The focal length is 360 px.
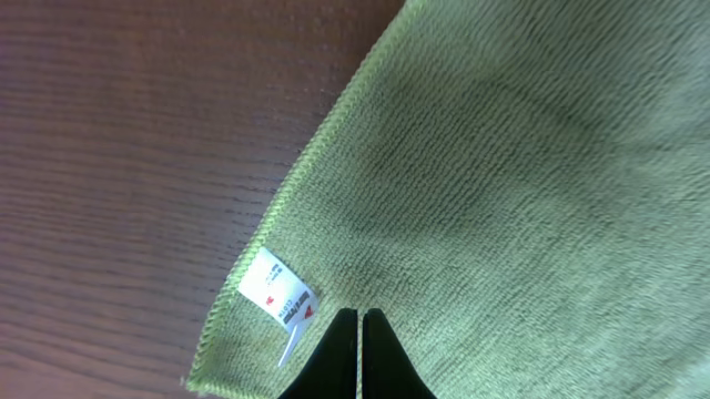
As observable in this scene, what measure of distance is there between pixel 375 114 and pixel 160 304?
0.111 metres

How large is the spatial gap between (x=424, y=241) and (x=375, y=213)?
0.018m

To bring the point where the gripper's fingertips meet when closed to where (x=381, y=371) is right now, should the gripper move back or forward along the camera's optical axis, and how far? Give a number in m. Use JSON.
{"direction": "back", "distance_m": 0.034}

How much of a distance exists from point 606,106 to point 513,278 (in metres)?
0.059

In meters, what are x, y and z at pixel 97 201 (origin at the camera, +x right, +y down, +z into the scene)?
(-0.098, 0.000, 0.135)

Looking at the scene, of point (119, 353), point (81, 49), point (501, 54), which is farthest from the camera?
point (119, 353)

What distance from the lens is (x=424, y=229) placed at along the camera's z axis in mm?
117

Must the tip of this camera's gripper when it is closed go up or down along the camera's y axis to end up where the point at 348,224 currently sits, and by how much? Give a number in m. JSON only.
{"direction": "up", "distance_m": 0.026}

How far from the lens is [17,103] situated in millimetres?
131

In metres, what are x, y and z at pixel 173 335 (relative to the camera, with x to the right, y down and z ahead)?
(-0.074, 0.054, 0.143)

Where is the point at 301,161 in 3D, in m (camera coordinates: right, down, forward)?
(-0.018, -0.013, 0.118)

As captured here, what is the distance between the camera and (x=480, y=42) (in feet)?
0.333

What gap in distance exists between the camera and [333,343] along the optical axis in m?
0.072

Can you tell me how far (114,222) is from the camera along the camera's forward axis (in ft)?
0.445

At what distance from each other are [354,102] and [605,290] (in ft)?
0.329

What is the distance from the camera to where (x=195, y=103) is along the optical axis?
121 mm

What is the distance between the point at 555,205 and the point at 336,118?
2.89 inches

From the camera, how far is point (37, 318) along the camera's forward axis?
0.151 m

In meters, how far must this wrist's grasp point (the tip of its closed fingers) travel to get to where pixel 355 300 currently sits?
0.030

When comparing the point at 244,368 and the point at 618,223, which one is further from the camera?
the point at 244,368

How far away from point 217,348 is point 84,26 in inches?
4.80

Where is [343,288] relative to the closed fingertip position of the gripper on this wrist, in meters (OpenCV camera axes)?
(-0.004, -0.003, 0.029)

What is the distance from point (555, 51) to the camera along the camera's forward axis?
101 millimetres

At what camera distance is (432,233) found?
117 mm

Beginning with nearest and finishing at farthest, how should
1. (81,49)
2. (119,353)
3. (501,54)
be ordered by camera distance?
(501,54), (81,49), (119,353)

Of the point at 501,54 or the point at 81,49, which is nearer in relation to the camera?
the point at 501,54

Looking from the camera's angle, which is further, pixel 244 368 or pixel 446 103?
pixel 244 368
